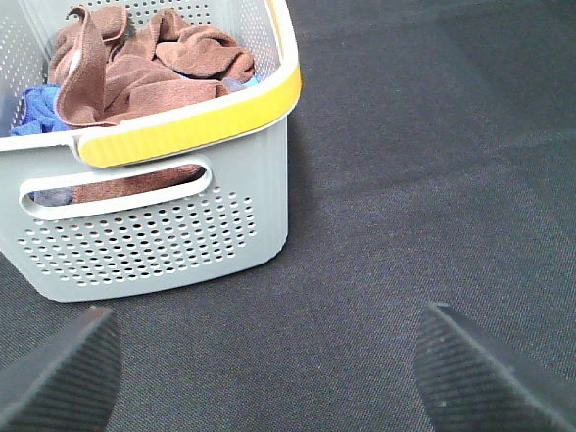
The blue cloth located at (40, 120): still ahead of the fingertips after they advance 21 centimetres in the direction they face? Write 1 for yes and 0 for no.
1
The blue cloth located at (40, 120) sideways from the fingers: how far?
Left 21.7 centimetres.
